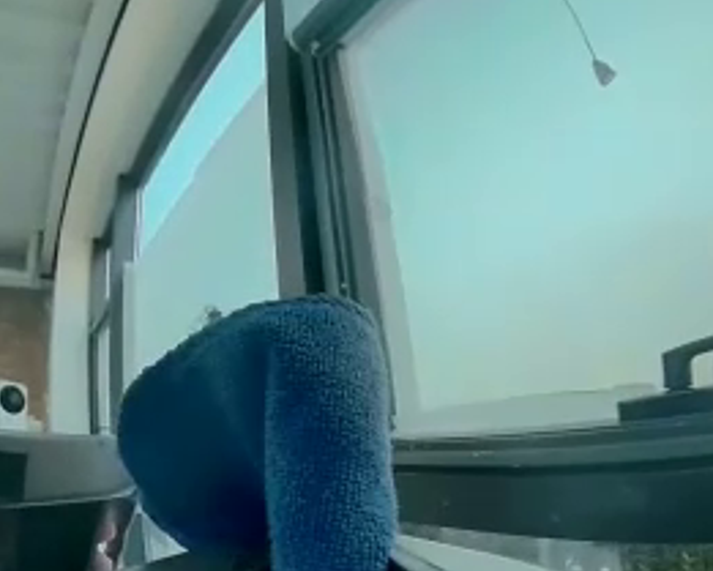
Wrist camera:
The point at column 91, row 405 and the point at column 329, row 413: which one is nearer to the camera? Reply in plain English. It's the point at column 329, row 413.
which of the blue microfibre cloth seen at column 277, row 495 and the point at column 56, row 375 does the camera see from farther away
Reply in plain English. It's the point at column 56, row 375.
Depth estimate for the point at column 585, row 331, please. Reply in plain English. Maybe 37.8 cm.
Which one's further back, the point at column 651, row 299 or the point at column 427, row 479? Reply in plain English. I think the point at column 427, row 479.
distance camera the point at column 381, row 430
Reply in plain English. It's about 8.9 cm away.
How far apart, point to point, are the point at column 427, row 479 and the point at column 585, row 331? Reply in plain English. Roughly 23.6 cm in a straight line.
